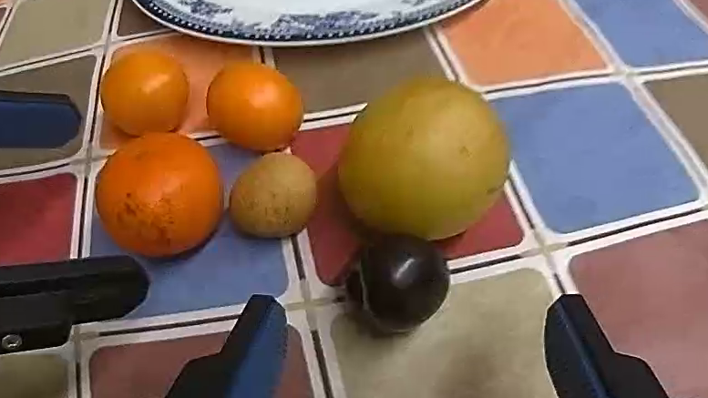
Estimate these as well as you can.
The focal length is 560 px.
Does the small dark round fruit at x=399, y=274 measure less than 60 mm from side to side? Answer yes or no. yes
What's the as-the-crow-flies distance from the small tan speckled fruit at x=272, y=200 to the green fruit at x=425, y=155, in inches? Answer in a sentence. A straight line from the small tan speckled fruit at x=272, y=200 to the green fruit at x=425, y=155 would be 1.9 in long.
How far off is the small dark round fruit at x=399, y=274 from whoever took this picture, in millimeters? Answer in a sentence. The camera is separated from the small dark round fruit at x=399, y=274 by 143 mm.
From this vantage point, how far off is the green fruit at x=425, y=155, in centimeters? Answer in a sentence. The green fruit at x=425, y=155 sits 15.2 cm from the camera.
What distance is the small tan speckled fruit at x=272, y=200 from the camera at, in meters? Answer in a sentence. The estimated depth of the small tan speckled fruit at x=272, y=200 from the camera is 0.164 m.
